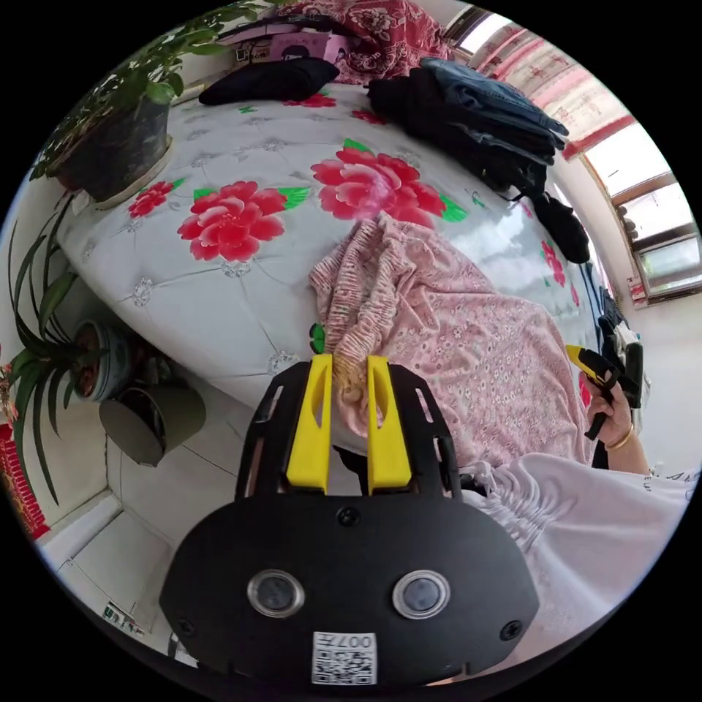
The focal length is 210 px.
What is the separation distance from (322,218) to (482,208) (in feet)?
1.015

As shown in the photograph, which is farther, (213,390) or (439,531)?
(213,390)

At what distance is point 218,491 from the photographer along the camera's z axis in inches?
31.02

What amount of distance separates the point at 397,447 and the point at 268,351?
138 mm

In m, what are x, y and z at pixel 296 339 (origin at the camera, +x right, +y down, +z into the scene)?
(-0.049, -0.015, 0.175)

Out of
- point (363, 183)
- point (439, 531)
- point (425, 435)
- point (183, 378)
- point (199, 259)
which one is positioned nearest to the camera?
point (439, 531)

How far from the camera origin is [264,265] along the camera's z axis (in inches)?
6.85

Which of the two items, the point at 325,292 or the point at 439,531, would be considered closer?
the point at 439,531

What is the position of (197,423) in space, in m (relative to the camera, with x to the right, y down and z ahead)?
(-0.689, 0.295, 0.724)

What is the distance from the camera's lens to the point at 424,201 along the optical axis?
9.17 inches

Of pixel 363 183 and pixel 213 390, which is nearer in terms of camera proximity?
pixel 363 183

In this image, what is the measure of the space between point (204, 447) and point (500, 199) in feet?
4.658

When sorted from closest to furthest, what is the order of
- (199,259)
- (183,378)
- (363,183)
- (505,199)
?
(199,259) → (363,183) → (505,199) → (183,378)

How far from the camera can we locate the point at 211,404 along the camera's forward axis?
0.827 m

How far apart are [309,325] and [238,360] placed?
7.1cm

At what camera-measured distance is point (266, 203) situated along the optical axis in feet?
0.594

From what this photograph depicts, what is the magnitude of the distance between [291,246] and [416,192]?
0.669 ft

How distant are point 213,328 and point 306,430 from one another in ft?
0.478

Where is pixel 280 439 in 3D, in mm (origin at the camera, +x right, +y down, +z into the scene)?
(-27, 31, 71)

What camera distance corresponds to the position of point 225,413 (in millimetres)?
841

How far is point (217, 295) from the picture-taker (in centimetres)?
16.0

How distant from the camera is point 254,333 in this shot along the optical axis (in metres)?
0.167

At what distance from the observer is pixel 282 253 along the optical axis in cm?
18.0
